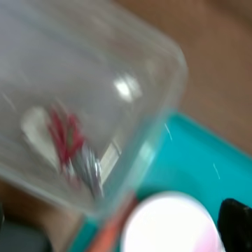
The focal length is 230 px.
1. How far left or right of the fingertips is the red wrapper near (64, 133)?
6.1 cm left.
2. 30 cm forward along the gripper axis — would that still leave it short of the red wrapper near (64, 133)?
No.
